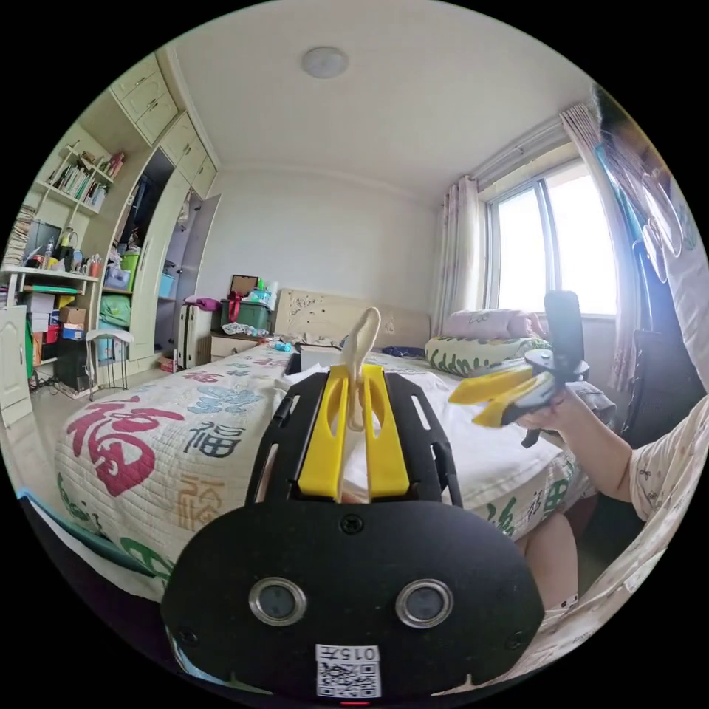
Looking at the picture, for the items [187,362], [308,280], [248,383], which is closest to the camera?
[248,383]

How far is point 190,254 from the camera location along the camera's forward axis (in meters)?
3.07

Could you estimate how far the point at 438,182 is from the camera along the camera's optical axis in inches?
129.58

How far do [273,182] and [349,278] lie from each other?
278.1 centimetres

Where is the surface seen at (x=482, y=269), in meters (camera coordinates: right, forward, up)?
(2.291, 3.180, 1.693)

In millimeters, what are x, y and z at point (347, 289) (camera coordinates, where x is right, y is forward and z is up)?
(-205, 3971, 1453)

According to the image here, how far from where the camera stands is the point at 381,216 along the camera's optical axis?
12.690 ft

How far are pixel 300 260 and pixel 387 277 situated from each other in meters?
1.79

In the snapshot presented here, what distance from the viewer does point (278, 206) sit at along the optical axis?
3.34 metres

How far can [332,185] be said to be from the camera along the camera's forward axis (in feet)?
11.52

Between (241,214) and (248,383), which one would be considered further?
(241,214)

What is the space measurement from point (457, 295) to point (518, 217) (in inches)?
75.38

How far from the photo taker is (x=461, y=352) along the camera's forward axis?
209.5 cm

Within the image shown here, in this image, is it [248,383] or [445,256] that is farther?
[445,256]

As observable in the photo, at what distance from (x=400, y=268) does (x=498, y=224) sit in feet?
7.33

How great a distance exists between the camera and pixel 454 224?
3.33 metres

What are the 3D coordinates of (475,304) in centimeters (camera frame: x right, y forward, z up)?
(207.1, 323.5, 101.7)

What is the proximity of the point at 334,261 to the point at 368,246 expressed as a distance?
784 mm

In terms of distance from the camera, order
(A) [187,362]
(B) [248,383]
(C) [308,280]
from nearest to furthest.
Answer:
(B) [248,383], (A) [187,362], (C) [308,280]

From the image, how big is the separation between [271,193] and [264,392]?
15.149ft

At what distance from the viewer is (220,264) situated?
3.28m

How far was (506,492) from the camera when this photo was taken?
35.2 centimetres
